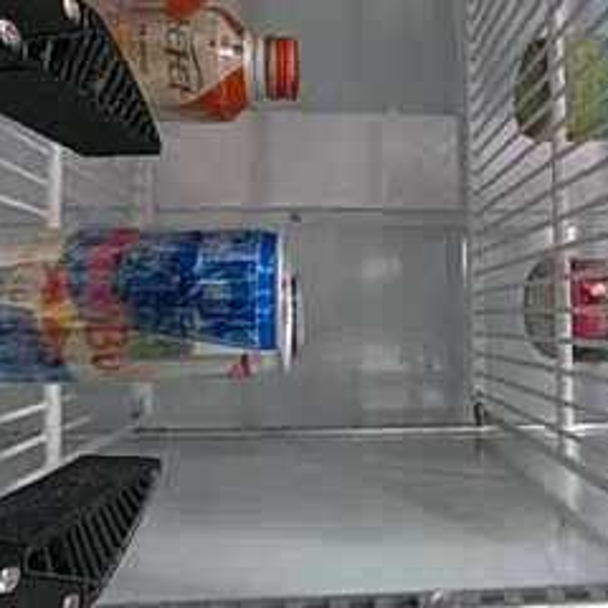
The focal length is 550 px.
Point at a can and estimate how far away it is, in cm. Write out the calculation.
Location: (49, 305)
Opposite edges: (94, 229), (99, 375)
Size in pixels = √((99 − 94)² + (375 − 229)²) = 146 px
Physical size ≈ 4.8 cm
Distance = focal length × physical size / size in pixels = 550 × 4.8 / 146 = 18.1 cm
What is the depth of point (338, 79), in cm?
49.4
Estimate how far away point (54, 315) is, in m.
0.169
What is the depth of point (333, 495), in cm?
29.5
